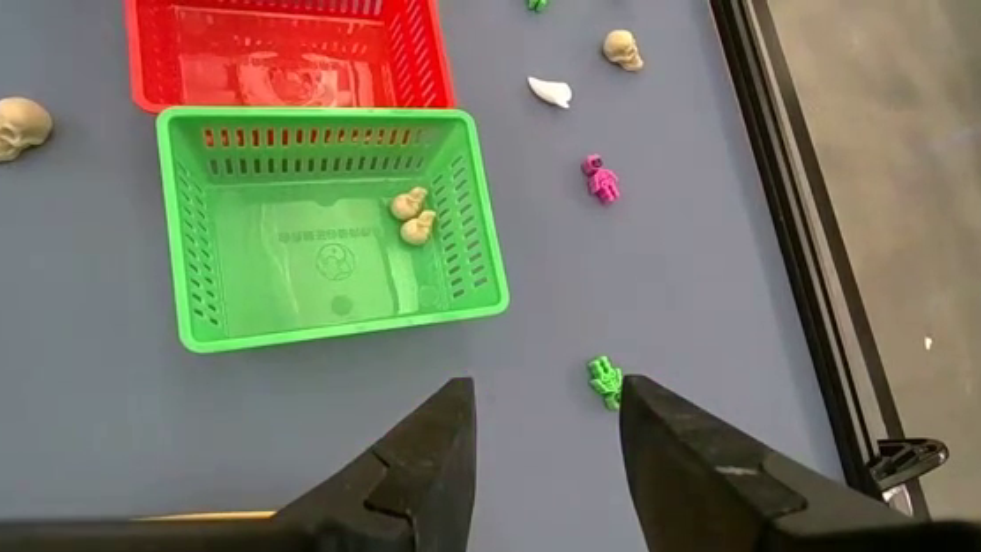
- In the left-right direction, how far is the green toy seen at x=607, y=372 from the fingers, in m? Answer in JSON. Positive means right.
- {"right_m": 0.062}
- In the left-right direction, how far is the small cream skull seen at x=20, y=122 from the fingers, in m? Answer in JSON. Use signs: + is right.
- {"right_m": -0.235}
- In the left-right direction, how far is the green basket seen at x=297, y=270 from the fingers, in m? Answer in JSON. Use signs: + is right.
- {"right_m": -0.118}
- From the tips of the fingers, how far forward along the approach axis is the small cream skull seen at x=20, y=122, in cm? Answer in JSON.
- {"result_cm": 18.8}
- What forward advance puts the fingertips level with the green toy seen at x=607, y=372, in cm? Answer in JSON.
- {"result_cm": 23.1}
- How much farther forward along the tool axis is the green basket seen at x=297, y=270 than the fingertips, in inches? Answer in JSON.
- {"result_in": 8.2}
